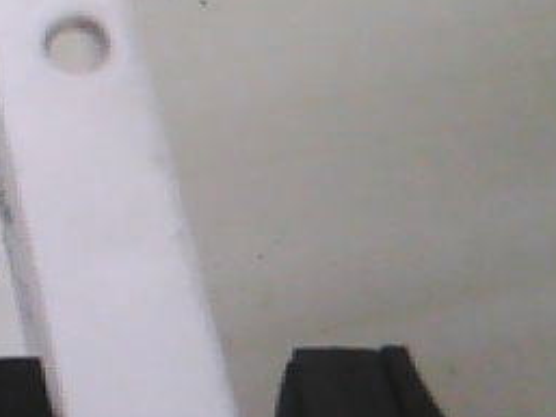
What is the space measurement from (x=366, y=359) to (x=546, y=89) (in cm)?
30.4

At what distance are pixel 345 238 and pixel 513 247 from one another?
2.30 inches

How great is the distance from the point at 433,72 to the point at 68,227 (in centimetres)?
29.6

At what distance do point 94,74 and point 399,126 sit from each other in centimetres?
27.3

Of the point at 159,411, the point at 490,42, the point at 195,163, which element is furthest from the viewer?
the point at 490,42

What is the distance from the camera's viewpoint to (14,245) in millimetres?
106

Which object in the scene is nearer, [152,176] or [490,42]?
[152,176]

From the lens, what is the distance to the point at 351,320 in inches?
13.44

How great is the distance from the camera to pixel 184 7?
14.29 inches

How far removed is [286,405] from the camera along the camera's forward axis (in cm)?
10.5

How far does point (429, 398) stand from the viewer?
102mm

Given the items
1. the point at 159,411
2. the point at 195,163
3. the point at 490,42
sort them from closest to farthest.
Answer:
the point at 159,411 < the point at 195,163 < the point at 490,42

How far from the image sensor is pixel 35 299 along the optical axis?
0.098 m

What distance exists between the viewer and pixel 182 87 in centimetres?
35.2

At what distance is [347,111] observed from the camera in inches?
14.34

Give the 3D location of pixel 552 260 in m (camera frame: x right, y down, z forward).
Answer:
(0.091, 0.017, 0.368)

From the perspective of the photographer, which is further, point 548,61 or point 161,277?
point 548,61

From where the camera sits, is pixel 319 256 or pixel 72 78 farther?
pixel 319 256

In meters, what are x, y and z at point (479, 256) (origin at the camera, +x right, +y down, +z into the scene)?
(0.066, 0.015, 0.362)

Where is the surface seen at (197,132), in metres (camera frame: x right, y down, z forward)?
(-0.026, -0.025, 0.349)

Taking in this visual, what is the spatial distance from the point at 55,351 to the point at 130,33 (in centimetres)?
3.2

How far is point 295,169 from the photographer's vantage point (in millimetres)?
354
